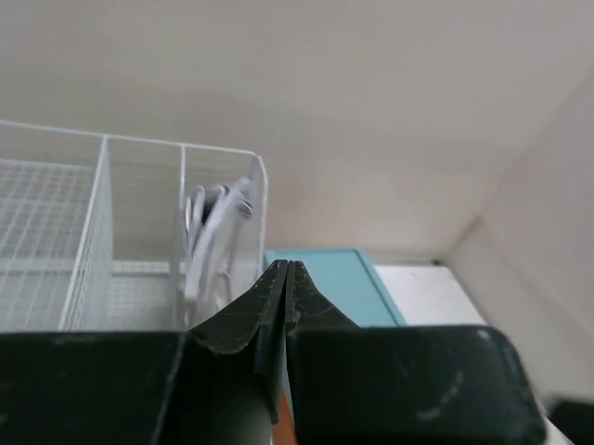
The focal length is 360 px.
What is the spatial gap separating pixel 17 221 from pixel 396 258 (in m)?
0.697

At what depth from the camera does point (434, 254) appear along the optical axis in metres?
0.847

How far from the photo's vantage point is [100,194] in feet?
1.306

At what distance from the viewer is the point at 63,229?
1.773 ft

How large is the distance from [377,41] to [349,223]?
0.335 m

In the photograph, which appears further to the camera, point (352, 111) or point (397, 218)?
point (397, 218)

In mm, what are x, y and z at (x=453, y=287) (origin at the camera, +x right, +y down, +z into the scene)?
(335, 131, 789)

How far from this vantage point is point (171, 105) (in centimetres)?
46.6

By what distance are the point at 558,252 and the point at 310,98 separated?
0.499m

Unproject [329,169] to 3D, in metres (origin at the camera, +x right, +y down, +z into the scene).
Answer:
(0.048, -0.097, 0.600)

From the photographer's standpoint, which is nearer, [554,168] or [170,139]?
[170,139]

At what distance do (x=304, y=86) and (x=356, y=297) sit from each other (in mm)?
291

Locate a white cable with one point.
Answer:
[218,232]

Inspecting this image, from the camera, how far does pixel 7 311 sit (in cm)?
47.9

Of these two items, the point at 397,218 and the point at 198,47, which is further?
the point at 397,218

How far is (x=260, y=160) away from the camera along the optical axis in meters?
0.469

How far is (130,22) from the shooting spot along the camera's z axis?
1.288ft

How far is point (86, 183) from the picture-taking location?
49.9cm
